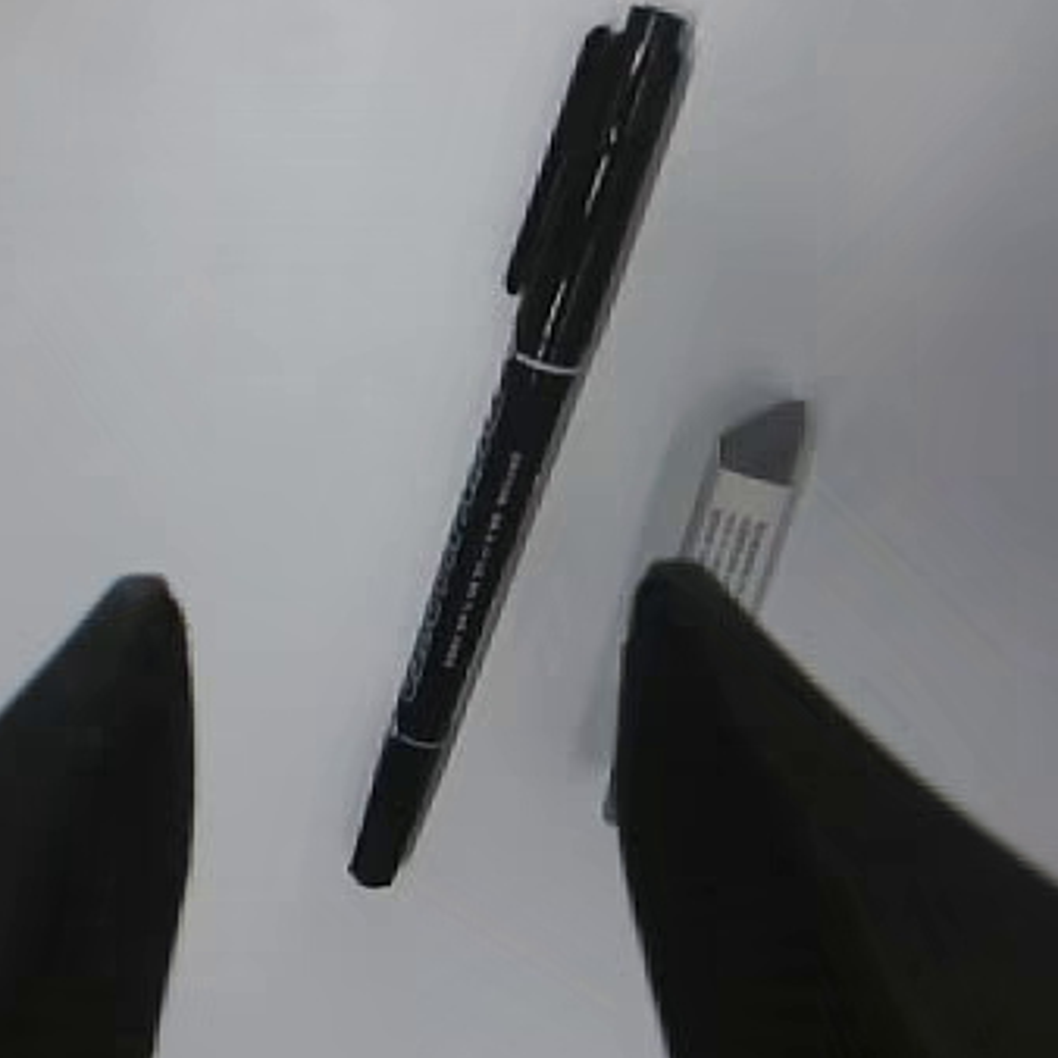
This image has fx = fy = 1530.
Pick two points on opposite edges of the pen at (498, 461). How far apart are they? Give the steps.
Real span: about 13.8 cm
Edge pixels: (359, 880), (650, 7)
Span in the image = sqrt((650 - 359)^2 + (880 - 7)^2) = 920 px
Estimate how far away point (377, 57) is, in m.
0.211
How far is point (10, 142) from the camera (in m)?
0.224
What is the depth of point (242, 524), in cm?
23.4
